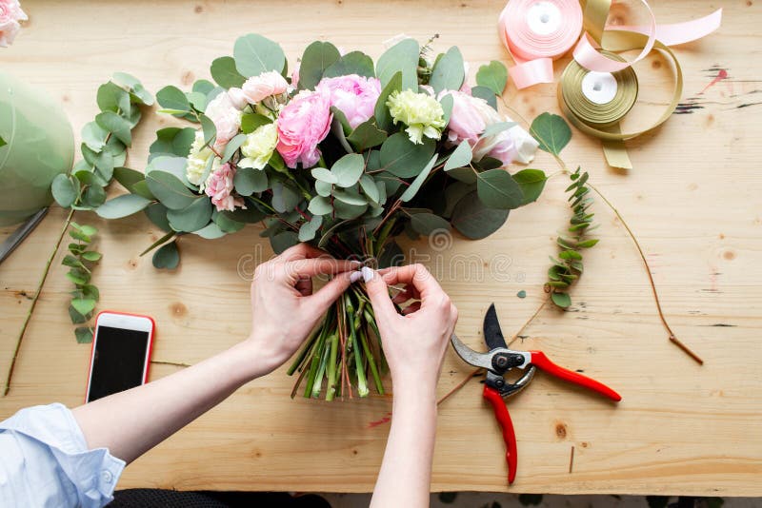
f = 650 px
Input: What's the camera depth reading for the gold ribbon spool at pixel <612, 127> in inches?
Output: 29.9 in
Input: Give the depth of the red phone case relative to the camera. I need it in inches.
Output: 30.1 in
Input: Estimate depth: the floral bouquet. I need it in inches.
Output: 23.6 in
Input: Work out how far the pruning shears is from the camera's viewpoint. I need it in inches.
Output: 28.7 in
